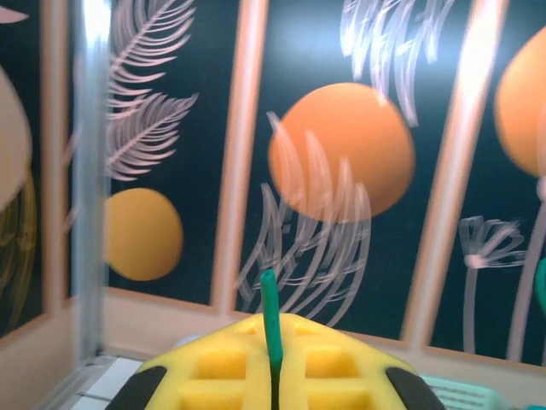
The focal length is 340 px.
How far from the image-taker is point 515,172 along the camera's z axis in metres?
0.521

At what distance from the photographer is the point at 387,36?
0.512 m

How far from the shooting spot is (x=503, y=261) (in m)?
0.546

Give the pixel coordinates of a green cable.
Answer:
[270,328]

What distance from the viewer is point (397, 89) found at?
20.60 inches

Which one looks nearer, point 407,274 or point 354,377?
point 354,377

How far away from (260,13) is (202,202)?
1.059 ft

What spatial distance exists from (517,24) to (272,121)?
0.383m

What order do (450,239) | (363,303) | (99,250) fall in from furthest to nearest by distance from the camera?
(99,250) > (363,303) > (450,239)

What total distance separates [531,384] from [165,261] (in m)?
0.675

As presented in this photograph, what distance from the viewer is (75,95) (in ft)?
1.800

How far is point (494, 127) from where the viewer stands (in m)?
0.514

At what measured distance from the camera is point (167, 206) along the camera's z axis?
2.000 ft

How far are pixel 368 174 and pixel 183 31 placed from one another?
15.15 inches

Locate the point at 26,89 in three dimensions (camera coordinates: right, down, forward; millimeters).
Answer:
(-338, -162, 462)

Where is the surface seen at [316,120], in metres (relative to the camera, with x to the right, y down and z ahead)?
(0.074, -0.140, 0.548)

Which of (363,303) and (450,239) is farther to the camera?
(363,303)

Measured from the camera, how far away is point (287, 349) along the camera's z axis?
0.233 ft
